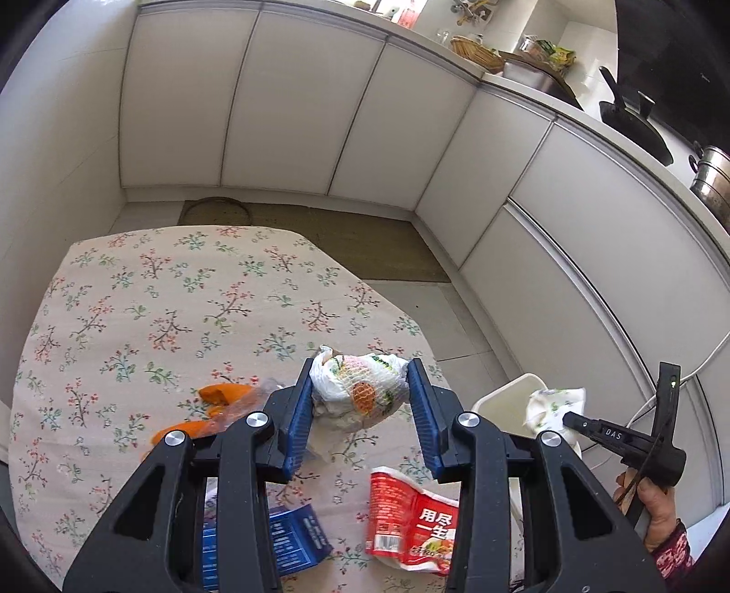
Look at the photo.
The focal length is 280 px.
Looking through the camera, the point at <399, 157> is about 968 mm away.
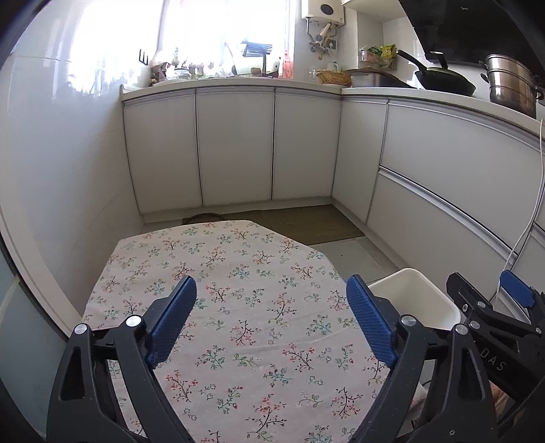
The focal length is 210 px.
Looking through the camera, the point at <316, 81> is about 1233 mm away.
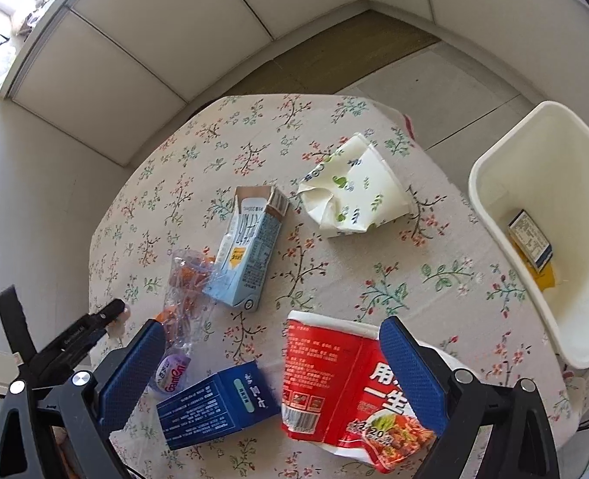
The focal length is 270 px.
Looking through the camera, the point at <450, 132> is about 490 mm away.
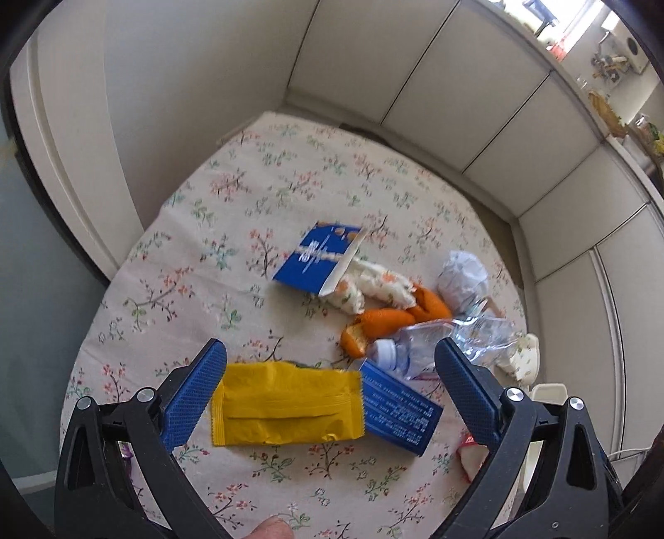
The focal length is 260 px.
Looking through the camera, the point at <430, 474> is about 210 mm away.
